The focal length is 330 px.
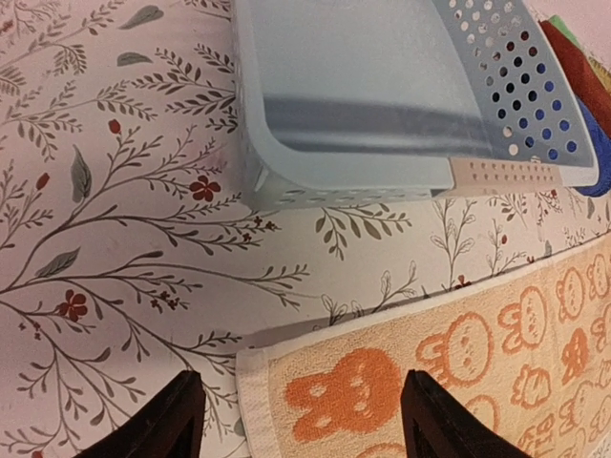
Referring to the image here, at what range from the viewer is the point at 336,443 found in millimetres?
148

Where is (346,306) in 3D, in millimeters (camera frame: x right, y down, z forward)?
(23, 43, 167)

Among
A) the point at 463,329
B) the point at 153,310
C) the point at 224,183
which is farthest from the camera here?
the point at 463,329

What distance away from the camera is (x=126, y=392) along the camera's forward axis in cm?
12.7

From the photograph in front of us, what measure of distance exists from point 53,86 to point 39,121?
0.98 inches

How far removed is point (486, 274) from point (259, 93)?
19.3 centimetres

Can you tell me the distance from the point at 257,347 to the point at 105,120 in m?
0.146

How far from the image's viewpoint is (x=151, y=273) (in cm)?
14.3

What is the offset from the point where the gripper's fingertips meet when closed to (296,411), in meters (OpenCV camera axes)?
(-0.003, 0.044, 0.054)

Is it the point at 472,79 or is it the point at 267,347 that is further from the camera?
the point at 472,79

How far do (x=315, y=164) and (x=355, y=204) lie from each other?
0.325 ft

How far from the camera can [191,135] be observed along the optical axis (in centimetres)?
16.3

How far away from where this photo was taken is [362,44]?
0.677 ft

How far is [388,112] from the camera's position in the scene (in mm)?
198

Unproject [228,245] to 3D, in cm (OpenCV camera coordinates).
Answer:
(-3.6, 1.0, 15.7)

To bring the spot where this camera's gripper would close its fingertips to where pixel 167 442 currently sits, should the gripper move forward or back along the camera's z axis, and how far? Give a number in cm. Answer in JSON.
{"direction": "back", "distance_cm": 3.2}

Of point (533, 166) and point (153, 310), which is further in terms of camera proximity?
point (153, 310)

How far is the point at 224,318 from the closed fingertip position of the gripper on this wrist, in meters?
0.067

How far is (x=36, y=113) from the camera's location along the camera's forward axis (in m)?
0.139

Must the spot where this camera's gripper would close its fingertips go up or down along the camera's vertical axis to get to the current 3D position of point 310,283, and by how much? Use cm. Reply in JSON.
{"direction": "up", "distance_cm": 2.2}

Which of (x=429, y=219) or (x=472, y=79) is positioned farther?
(x=472, y=79)

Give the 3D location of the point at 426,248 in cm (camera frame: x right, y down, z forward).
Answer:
(7.5, 1.5, 18.8)

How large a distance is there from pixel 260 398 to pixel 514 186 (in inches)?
5.85

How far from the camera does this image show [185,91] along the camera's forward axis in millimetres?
167

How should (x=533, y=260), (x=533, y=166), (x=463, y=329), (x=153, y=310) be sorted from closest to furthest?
(x=533, y=166)
(x=153, y=310)
(x=463, y=329)
(x=533, y=260)

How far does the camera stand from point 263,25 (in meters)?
0.187

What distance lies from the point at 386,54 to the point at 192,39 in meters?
0.136
